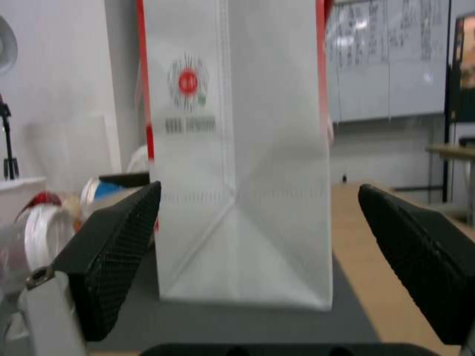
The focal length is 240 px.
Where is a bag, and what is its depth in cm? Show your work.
Location: (242, 163)
Opposite edges: (149, 159), (329, 151)
Size in the image = sqrt((329 - 149)**2 + (159 - 151)**2) = 180 px
Real size ~ 18.4 cm
Depth = focal length * real size / size in the image = 240 * 18.4 / 180 = 24.5 cm
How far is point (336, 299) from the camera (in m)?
0.278
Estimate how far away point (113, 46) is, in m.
0.849
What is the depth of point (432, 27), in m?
2.270
